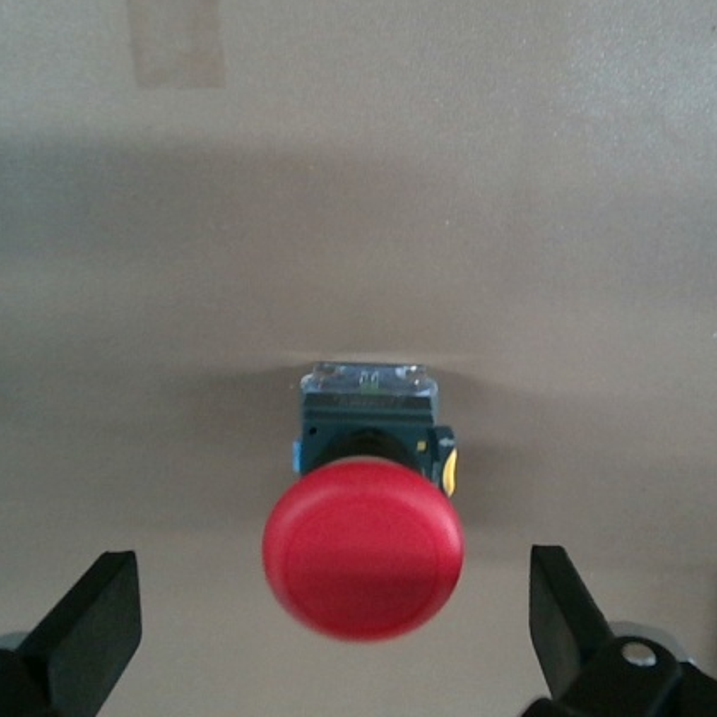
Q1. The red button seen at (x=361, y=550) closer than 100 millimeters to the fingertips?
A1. yes

